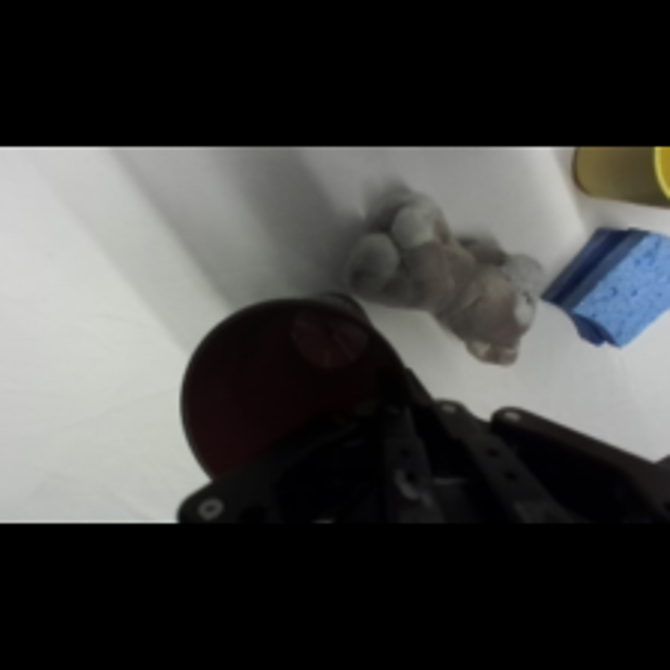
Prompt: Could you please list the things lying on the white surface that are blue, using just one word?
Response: Sponges

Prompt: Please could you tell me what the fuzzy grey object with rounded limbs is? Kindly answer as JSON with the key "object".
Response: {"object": "plush toy"}

Prompt: Give me the depth of the grey plush toy near column 441, row 276. In millimeters, please. Roughly is fine.
Response: The photo places the grey plush toy near column 441, row 276 at a depth of 229 mm.

Prompt: Which is the more faraway one, the spot at pixel column 163, row 471 or the spot at pixel column 270, row 294?
Response: Between the spot at pixel column 270, row 294 and the spot at pixel column 163, row 471, the one that lies farther from the camera is the spot at pixel column 163, row 471.

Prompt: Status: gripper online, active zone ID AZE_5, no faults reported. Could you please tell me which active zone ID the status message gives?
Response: The active zone ID is AZE_5.

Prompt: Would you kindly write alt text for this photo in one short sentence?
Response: A dark gripper holds a dark red round object above a white surface, near a soft toy, blue sponges and a yellow container.

